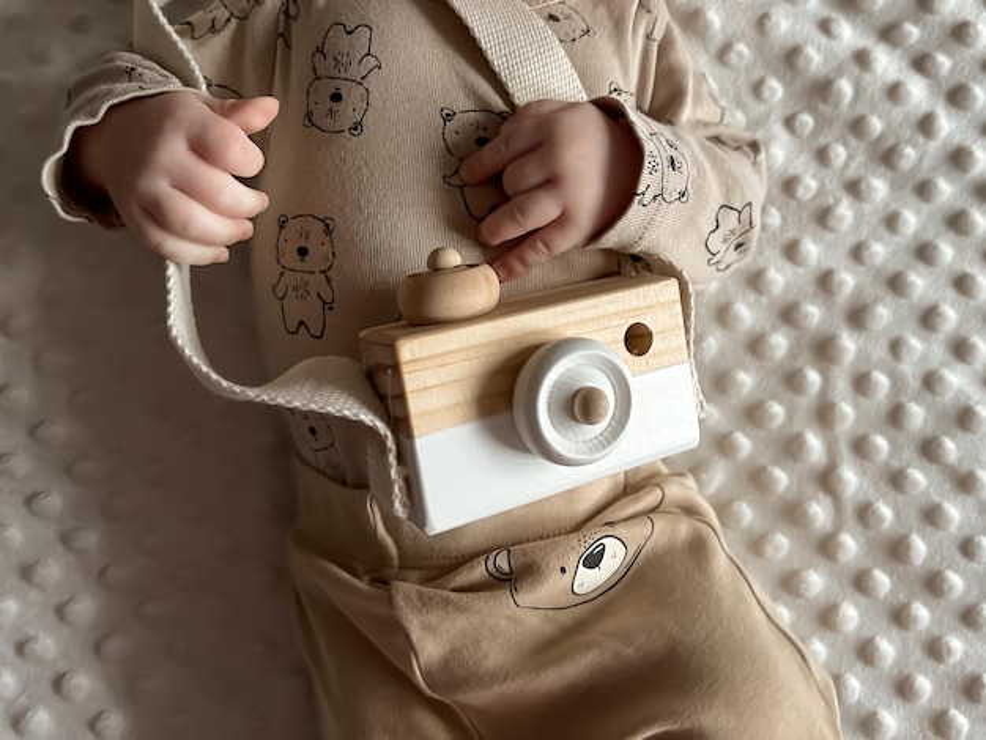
Operator: What's the straight distance from the white lens ring located at (559, 394) over to the wooden toy camera located at (528, 384), in millimetres? Use a full sentence.
Robot: distance from the white lens ring located at (559, 394) to the wooden toy camera located at (528, 384) is roughly 10 mm
Operator: Is the distance from the camera to the wooden toy camera located at (528, 384) smaller than the distance from the camera to the point at (528, 252)?
Robot: yes
Operator: What's the 3D distance the white camera front panel located at (528, 477) to the beige braided cord strap located at (296, 391), in millimetres? Use a full sentence.
Robot: The segment joining the white camera front panel located at (528, 477) and the beige braided cord strap located at (296, 391) has a length of 78 mm.
Operator: Length of the straight line joining the waistband located at (418, 550) and the point at (720, 624), in millimetres? Use a full sentence.
Robot: The straight-line distance between the waistband located at (418, 550) and the point at (720, 624) is 113 mm.
